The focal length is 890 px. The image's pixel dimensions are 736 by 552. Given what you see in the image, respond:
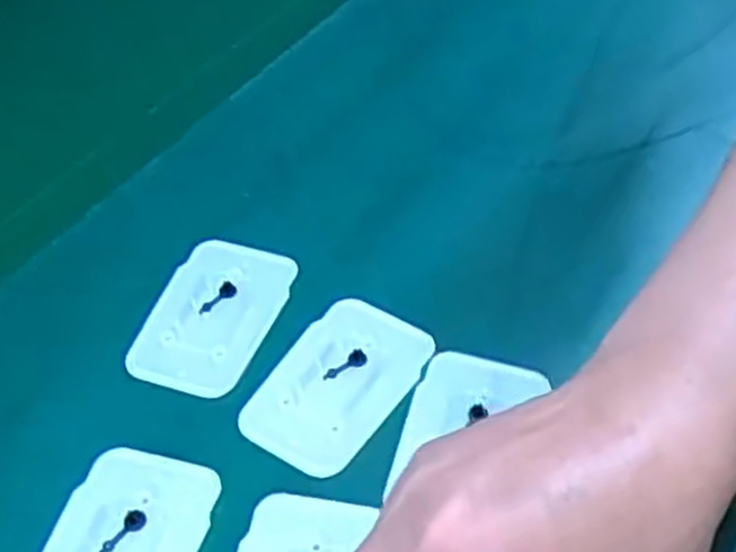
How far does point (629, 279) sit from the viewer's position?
0.350 metres

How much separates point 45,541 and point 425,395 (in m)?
0.131

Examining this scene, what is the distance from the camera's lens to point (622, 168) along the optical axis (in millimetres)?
390

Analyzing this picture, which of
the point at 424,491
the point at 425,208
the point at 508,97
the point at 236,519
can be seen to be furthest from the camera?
the point at 508,97

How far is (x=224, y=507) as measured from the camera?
286 mm

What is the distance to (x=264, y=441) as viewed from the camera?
30.1 cm

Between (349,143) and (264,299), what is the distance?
0.104 m

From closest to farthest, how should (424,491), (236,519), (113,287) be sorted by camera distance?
(424,491)
(236,519)
(113,287)

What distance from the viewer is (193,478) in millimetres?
294

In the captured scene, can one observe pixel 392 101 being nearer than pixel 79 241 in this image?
No

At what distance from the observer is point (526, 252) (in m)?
0.363

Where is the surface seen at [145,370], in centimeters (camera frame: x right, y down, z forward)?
(-7.9, 3.4, 32.2)

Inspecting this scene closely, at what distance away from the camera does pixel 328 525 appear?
280 millimetres

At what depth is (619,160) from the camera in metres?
0.393

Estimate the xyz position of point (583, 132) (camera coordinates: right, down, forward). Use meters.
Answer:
(0.100, -0.067, 0.408)

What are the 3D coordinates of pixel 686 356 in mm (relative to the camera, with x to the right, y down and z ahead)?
(80, 20, 221)

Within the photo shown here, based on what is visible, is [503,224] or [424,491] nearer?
[424,491]

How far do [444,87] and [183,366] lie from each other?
205 mm

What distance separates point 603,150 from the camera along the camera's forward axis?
0.399 meters

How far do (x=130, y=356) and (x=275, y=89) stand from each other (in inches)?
6.54

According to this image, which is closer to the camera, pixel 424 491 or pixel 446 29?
pixel 424 491

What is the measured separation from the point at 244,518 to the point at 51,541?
0.059 metres

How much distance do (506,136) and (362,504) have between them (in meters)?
0.202
